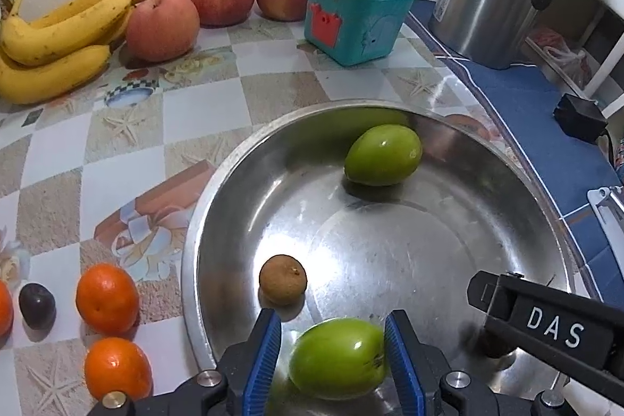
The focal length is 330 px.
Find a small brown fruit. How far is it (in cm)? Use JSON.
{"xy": [283, 280], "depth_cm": 15.6}
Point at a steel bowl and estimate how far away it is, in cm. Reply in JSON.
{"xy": [526, 197], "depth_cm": 20.0}
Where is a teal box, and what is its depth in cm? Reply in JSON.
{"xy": [357, 22], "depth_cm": 22.9}
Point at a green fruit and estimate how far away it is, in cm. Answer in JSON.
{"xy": [384, 155], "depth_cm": 19.2}
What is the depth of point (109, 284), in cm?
13.1
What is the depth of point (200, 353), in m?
0.12
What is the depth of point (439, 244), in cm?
20.4
